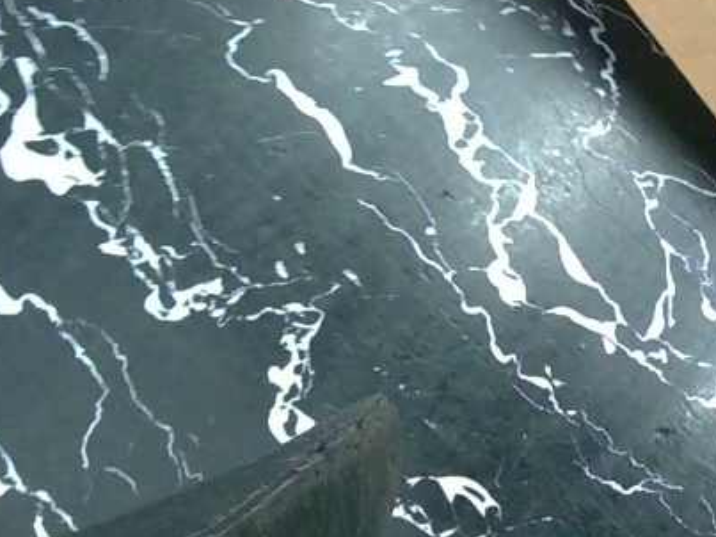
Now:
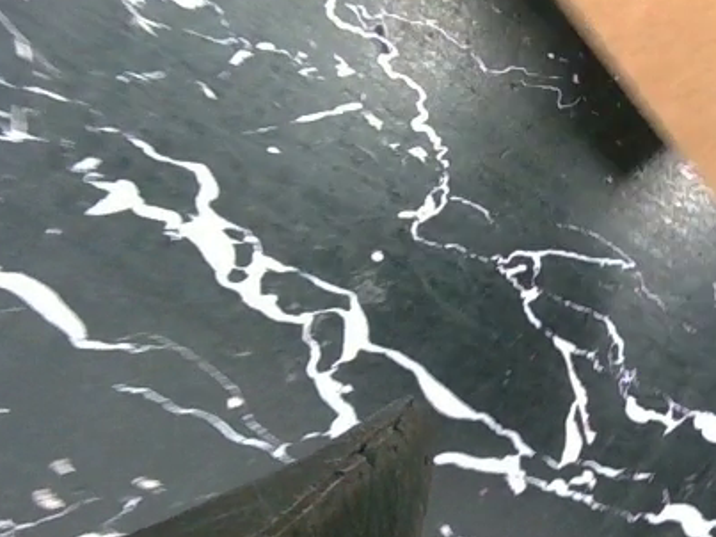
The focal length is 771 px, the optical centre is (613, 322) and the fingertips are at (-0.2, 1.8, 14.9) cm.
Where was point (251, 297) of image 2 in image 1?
[465, 160]
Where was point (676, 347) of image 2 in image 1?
out of view
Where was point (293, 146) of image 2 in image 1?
[522, 70]
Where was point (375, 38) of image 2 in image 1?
[593, 18]
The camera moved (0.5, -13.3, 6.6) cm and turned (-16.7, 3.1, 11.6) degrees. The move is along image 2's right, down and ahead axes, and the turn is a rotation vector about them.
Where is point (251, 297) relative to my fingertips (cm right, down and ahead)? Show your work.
In image 1: (465, 160)
Lens distortion: small
With the camera's turn undone = (465, 160) rotated by (16.7, -3.1, -11.6) degrees = (345, -56)
Shift in y = -56 - 297 = -353 px
Pixels from centre = -56 - 322 = -378 px
Depth = (focal length * move down - pixels from centre * move ahead) / shift = (771 * (-13.3) - (-378) * 6.6) / (-353) = (-10254.3 - (-2494.8)) / (-353) = -7759.5 / (-353) = 22.0 cm
Right of the camera = (x - centre x) * depth / focal length = (251 - 613) * 22.0 / 771 = -10.3 cm
Down from the camera = (y - centre y) * depth / focal length = (297 - 322) * 22.0 / 771 = -0.7 cm
Offset = (right, down, depth) - fingertips = (-10.3, -0.7, 22.0) - (-0.2, 1.8, 14.9) = (-10.1, -2.5, 7.1) cm
Between the fingers? no
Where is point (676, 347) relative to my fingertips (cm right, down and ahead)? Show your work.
In image 1: out of view, so can't triangulate
Depth by eye ~ 24.1 cm
Right of the camera = (x - centre x) * depth / focal length = (676 - 613) * 24.1 / 771 = 2.0 cm
Down from the camera = (y - centre y) * depth / focal length = (347 - 322) * 24.1 / 771 = 0.8 cm
Offset = (right, down, depth) - fingertips = (2.0, 0.8, 24.1) - (-0.2, 1.8, 14.9) = (2.2, -1.0, 9.2) cm
Between the fingers? no
